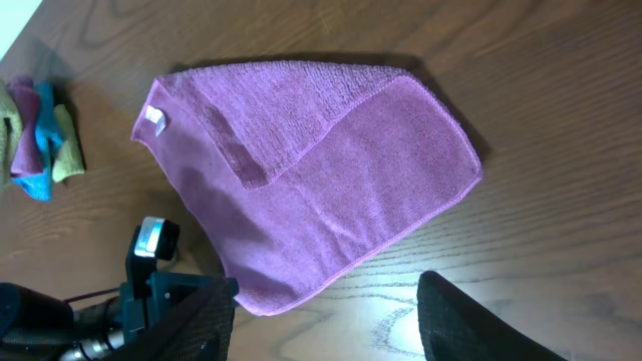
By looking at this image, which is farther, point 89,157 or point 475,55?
point 89,157

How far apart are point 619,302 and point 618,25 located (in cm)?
17.3

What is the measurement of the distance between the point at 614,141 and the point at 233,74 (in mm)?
307

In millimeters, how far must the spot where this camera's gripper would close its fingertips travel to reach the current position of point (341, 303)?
241

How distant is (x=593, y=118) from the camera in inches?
7.98

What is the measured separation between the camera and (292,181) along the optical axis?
1.049 feet

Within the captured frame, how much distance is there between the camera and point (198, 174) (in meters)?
0.386

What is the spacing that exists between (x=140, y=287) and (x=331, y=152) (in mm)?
222

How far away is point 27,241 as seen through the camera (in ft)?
2.268

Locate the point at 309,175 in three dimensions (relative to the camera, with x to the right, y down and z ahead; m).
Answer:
(-0.008, -0.003, 0.309)

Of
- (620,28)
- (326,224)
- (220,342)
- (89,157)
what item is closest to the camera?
(220,342)

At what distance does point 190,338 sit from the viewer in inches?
2.67

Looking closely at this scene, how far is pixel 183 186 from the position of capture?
1.321 ft

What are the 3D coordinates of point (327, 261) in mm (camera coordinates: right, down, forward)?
(9, 79, 315)

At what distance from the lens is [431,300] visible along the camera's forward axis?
0.083 metres

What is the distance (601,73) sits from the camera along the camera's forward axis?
19.7 centimetres

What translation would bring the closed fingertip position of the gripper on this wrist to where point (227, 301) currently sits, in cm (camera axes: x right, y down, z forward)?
(-2.6, 0.0, -0.2)

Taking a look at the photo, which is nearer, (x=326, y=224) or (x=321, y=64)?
(x=321, y=64)

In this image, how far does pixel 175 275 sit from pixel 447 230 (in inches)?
9.87

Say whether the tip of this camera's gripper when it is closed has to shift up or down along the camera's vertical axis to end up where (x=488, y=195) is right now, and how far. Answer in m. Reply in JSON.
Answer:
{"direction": "up", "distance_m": 0.023}

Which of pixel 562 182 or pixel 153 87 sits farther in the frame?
pixel 153 87

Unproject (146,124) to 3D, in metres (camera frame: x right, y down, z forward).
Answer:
(-0.215, -0.068, 0.406)

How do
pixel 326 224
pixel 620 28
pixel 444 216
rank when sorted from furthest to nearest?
1. pixel 326 224
2. pixel 444 216
3. pixel 620 28

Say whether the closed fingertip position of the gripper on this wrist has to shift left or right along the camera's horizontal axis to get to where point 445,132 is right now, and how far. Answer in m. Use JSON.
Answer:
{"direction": "right", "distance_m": 0.097}

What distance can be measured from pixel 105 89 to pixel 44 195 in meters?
0.219

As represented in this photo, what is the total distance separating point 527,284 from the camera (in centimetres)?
23.6

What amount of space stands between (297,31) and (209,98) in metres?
0.120
